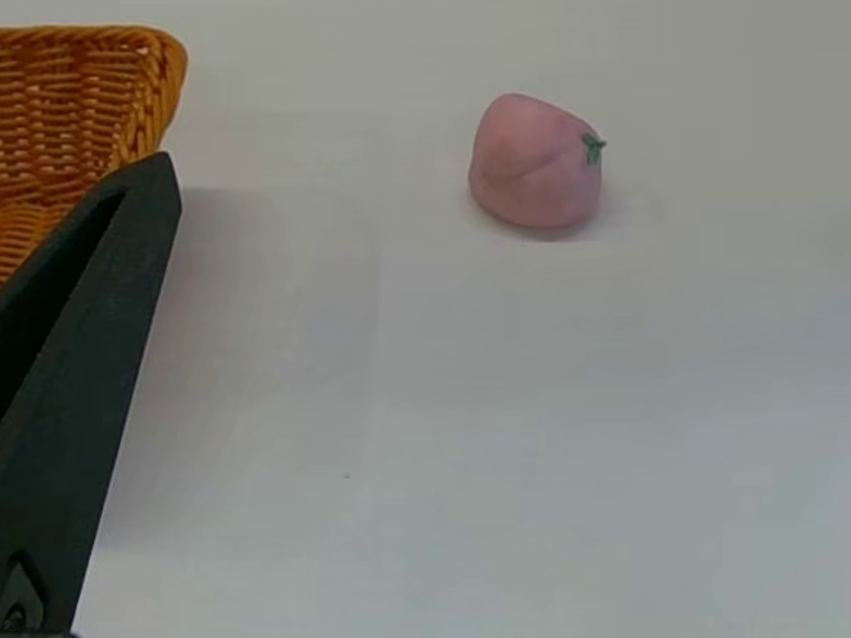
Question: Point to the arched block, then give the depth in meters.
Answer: I can't spot any arched block.

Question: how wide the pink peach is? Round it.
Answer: Something like 0.05 metres.

